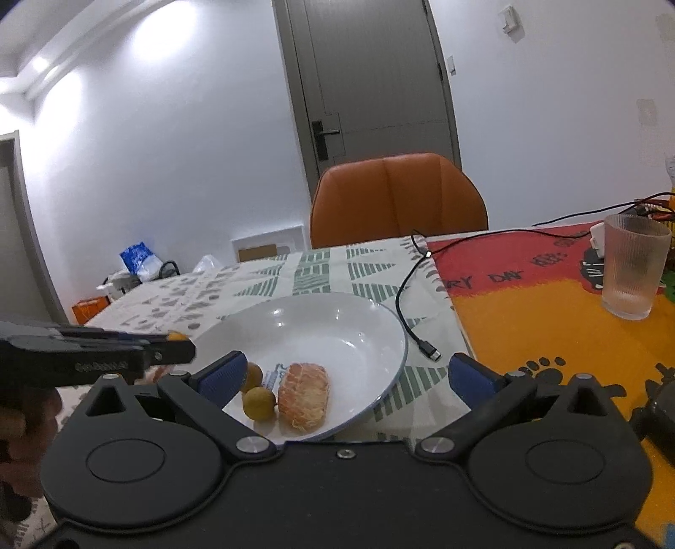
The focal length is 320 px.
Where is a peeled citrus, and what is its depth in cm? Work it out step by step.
Position in the image: (304, 396)
Edges: (277, 393), (328, 401)
Apparent span = √((328 − 277)² + (401 − 393)²) = 52 px
Real span ≈ 3.9 cm
Distance from the camera = focal length × real span ÷ apparent span = 320 × 3.9 ÷ 52 = 24.0 cm
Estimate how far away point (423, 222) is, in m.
0.845
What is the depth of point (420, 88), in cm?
149.8
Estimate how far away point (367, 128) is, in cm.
159.9
